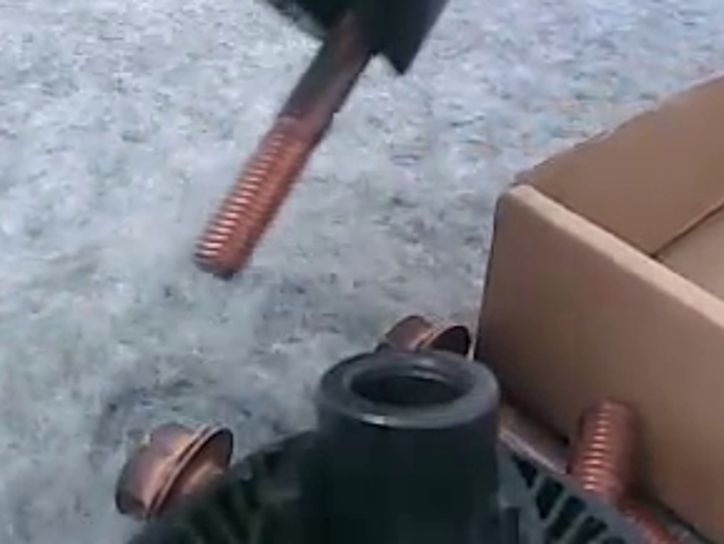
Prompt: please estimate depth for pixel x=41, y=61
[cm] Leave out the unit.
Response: 28.4

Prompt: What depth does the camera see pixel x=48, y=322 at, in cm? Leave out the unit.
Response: 21.0

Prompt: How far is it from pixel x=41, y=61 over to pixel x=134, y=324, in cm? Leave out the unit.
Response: 10.1

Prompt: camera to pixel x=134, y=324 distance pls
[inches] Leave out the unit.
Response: 8.3

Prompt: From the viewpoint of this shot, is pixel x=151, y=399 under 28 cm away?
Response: Yes.

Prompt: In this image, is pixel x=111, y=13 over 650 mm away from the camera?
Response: No.

